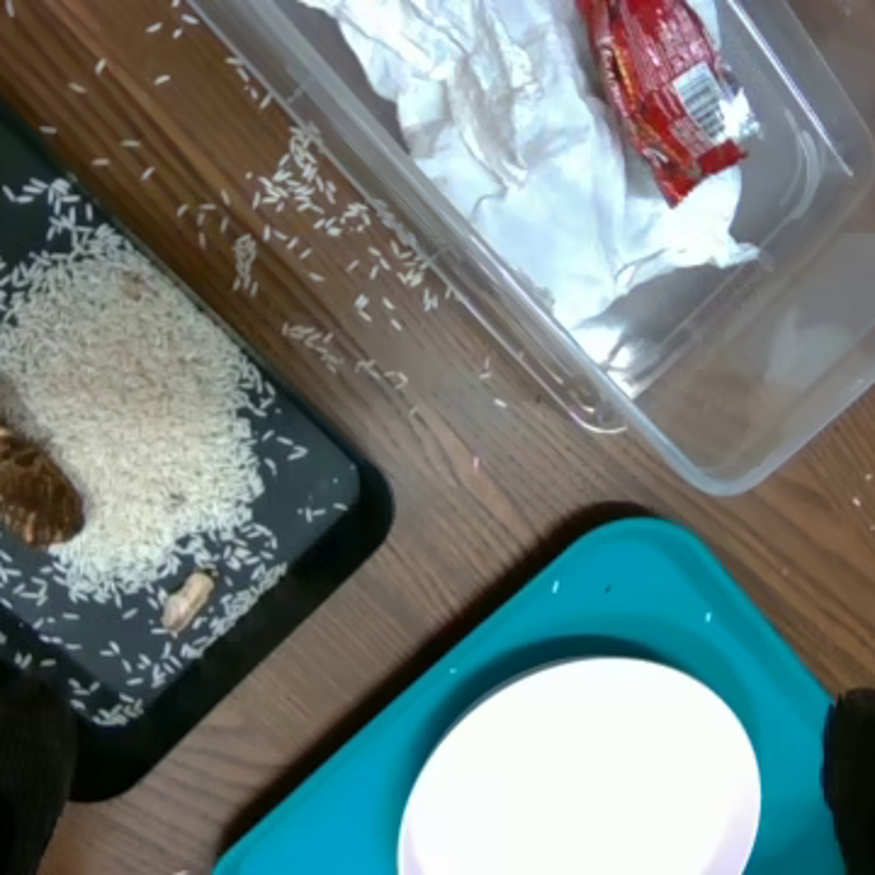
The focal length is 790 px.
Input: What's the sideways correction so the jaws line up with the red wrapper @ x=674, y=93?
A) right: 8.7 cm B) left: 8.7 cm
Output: A
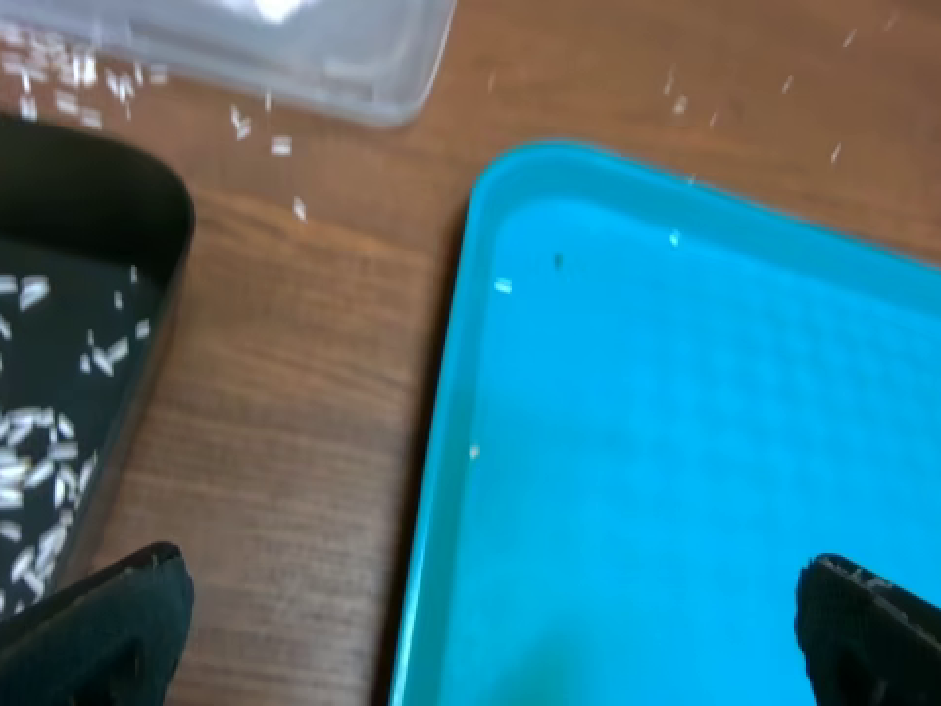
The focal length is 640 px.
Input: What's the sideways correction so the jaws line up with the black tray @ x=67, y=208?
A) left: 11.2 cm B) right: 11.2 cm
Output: A
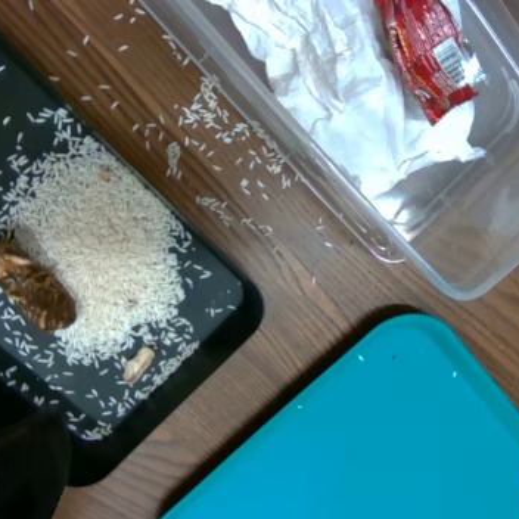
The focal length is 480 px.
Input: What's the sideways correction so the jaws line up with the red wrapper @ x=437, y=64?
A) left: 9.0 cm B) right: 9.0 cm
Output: B
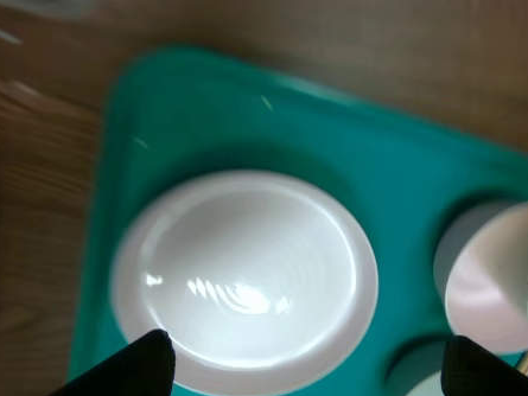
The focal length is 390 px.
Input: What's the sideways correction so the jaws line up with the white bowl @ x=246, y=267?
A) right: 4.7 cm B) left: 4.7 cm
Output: B
